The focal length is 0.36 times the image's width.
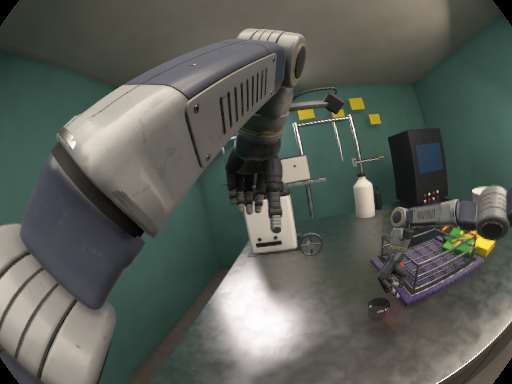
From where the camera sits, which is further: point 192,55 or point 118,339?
point 118,339

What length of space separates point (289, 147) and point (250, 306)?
2273mm

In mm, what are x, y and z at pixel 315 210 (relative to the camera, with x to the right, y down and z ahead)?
(868, 270, 2578)

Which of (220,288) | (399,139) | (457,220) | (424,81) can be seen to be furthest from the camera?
(424,81)

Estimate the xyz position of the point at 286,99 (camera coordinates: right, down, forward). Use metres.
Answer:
(0.033, -0.101, 0.182)

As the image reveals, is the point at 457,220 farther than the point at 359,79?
No

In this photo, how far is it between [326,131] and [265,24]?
1.75 metres

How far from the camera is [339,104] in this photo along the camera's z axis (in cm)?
21.1

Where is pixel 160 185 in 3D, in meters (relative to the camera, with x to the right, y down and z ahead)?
(-0.038, -0.003, 0.067)

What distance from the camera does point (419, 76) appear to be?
1678 millimetres

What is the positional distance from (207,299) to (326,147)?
264.9cm

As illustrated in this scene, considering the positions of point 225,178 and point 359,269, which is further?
point 225,178

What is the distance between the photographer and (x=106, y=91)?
45.00 inches

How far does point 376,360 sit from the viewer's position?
9.62 inches

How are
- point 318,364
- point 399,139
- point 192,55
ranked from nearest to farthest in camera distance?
1. point 192,55
2. point 318,364
3. point 399,139

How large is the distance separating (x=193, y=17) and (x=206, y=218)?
2.68 meters

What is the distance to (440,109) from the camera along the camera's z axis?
154.3cm

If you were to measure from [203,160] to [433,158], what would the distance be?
204.3cm

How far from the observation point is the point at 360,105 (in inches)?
84.82

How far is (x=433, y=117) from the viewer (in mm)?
1766

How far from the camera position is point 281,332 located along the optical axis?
46.1cm

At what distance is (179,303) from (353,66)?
11.766 feet

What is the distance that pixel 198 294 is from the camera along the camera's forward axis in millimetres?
2157
